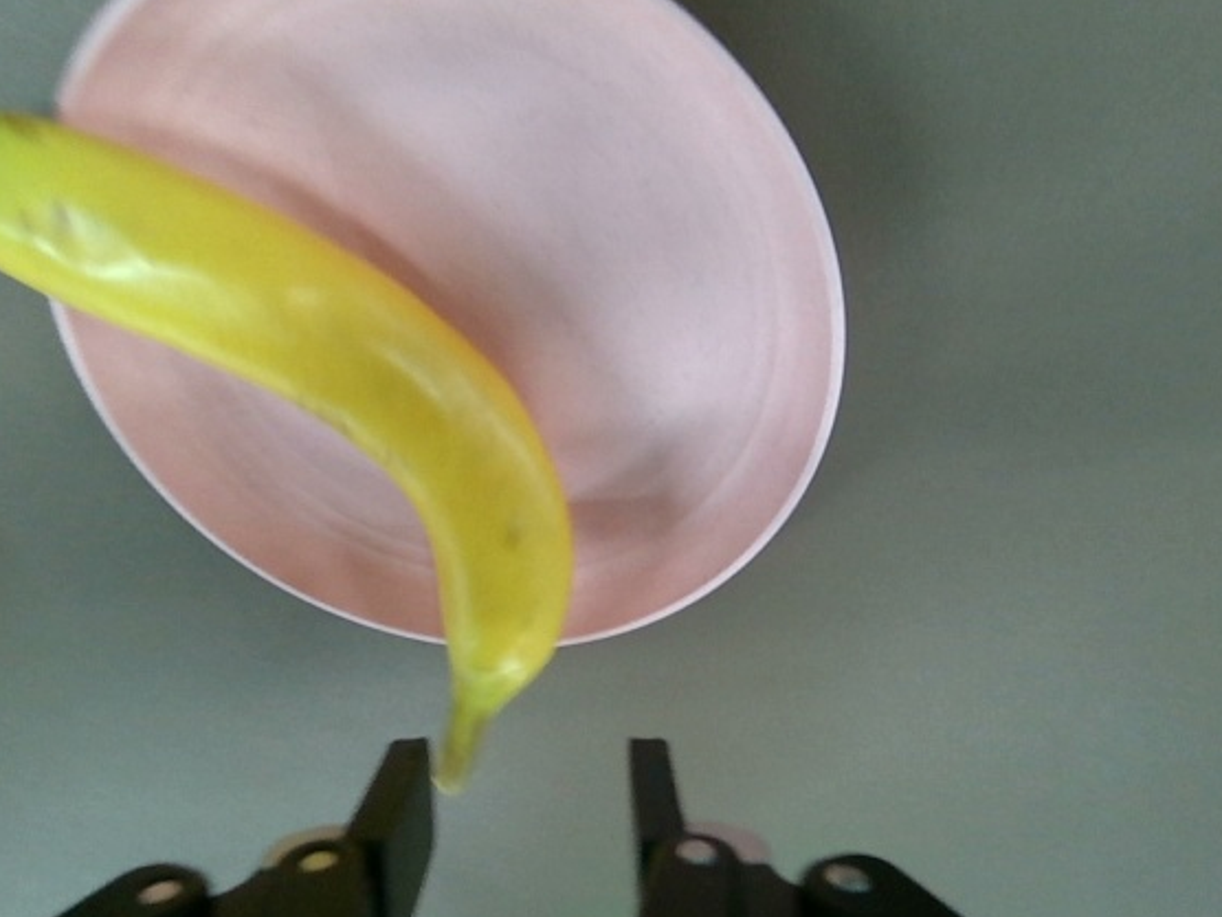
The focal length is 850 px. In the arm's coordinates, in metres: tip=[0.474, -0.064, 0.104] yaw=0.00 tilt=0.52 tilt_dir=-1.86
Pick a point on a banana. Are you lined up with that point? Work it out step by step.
Banana: pixel (317, 339)
Where the gripper would land: (572, 591)
Error right in the picture: about -0.048 m
Error up in the picture: about 0.069 m
Picture right, in the arm's axes = (cos(yaw), sin(yaw)) = (cos(0.00), sin(0.00)) = (1.000, 0.000)
Picture up, in the arm's axes = (-sin(yaw), cos(yaw)) = (0.000, 1.000)
Move = error right * picture right + error up * picture up = -0.048 * (1.000, 0.000) + 0.069 * (0.000, 1.000) = (-0.048, 0.069) m
New position = tip + move = (0.474, -0.064) + (-0.048, 0.069) = (0.426, 0.005) m
Distance to move = sqrt((-0.048)^2 + 0.069^2) = 0.084 m
Lined up (within 0.02 m)? 0.084 >= 0.02, so no
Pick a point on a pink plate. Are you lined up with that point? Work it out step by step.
Pink plate: pixel (623, 273)
Where the gripper would land: (572, 591)
Error right in the picture: about 0.006 m
Error up in the picture: about 0.062 m
Picture right, in the arm's axes = (cos(yaw), sin(yaw)) = (cos(0.00), sin(0.00)) = (1.000, 0.000)
Picture up, in the arm's axes = (-sin(yaw), cos(yaw)) = (0.000, 1.000)
Move = error right * picture right + error up * picture up = 0.006 * (1.000, 0.000) + 0.062 * (0.000, 1.000) = (0.006, 0.062) m
New position = tip + move = (0.474, -0.064) + (0.006, 0.062) = (0.480, -0.002) m
Distance to move = sqrt(0.006^2 + 0.062^2) = 0.062 m
Lined up (within 0.02 m)? 0.062 >= 0.02, so no
